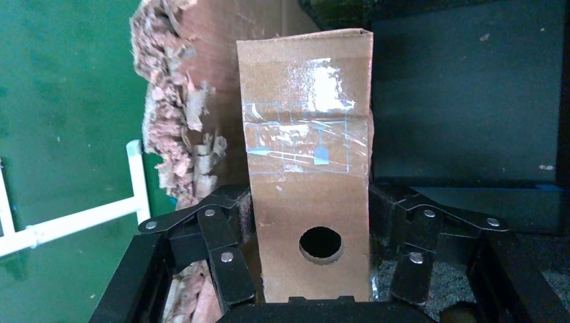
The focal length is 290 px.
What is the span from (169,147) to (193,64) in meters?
0.030

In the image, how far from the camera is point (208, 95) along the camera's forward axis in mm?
104

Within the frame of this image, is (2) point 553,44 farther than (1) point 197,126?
Yes

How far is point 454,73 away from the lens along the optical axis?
24.1 centimetres

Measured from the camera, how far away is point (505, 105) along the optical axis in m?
0.234

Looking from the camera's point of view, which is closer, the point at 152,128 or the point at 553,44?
the point at 152,128

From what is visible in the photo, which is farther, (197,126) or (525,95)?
(525,95)

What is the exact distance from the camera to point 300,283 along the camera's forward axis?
14.0 centimetres

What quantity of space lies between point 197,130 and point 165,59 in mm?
25

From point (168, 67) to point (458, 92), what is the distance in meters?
0.238

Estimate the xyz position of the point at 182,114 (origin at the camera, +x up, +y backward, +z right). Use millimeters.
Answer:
(17, -100, -35)

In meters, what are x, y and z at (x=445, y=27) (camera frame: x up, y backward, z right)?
(0.112, -0.236, 0.130)

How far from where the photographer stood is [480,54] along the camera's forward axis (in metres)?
0.232

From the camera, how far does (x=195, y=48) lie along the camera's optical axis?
0.102 m

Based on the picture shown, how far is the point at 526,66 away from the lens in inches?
8.84

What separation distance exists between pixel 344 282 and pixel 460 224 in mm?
58

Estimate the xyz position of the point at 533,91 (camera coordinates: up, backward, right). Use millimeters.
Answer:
(57, -227, 194)

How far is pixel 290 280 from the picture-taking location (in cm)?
14.1

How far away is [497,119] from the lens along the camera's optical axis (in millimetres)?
238

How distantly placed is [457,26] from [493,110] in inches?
2.93

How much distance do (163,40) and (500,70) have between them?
0.253 meters
